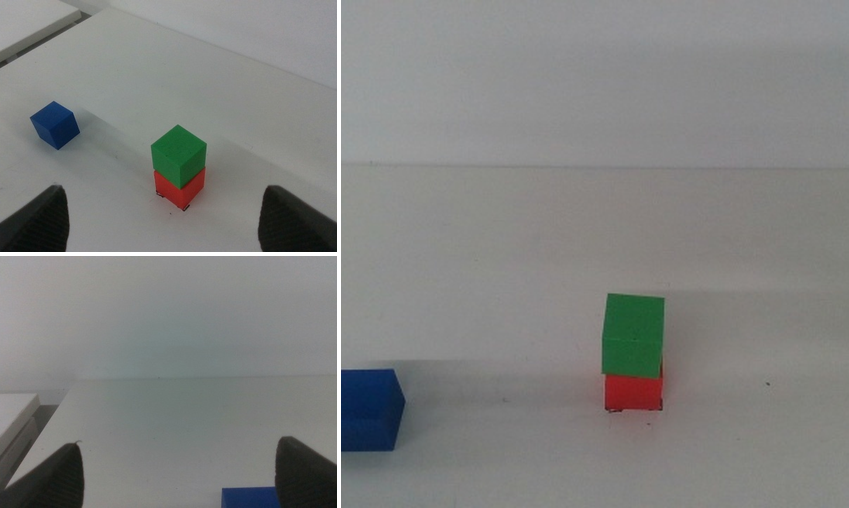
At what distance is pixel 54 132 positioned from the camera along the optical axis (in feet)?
1.658

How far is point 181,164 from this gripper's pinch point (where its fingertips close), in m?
0.256

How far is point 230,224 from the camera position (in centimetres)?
43.5

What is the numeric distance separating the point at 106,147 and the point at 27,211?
441 millimetres

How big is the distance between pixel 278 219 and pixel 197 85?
526 millimetres

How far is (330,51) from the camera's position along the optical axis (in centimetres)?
55.5

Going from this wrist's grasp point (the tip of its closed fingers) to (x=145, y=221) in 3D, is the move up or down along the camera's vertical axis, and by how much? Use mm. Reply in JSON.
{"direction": "down", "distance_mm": 101}

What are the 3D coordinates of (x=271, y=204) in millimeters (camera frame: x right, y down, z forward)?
(35, 27, 111)

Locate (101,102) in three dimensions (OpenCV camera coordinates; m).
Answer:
(-0.127, -0.045, 0.597)

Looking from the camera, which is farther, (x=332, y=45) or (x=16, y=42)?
(x=16, y=42)

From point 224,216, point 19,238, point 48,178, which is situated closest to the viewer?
point 19,238

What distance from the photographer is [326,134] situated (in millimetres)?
535

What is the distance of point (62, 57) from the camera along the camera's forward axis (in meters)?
0.695

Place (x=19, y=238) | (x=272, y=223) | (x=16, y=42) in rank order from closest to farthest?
(x=19, y=238), (x=272, y=223), (x=16, y=42)

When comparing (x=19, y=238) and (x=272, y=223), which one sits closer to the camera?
(x=19, y=238)

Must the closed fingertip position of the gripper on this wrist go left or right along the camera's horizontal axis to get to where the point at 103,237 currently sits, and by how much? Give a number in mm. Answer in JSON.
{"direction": "left", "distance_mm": 86}

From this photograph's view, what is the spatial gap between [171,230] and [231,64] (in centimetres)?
37.3

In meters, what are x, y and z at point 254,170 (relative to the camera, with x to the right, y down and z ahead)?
(0.129, 0.068, 0.491)

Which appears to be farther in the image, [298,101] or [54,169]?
[298,101]

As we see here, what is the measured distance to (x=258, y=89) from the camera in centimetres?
61.1

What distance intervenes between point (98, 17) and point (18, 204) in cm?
52.5

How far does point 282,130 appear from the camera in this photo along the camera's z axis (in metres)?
0.543

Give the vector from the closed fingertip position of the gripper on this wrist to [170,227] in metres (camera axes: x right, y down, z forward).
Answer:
(0.004, 0.106, 0.314)

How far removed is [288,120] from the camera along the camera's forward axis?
0.557m

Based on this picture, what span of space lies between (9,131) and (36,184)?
0.141 meters

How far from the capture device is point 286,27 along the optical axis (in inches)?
22.85

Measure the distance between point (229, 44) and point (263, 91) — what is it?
0.139 metres
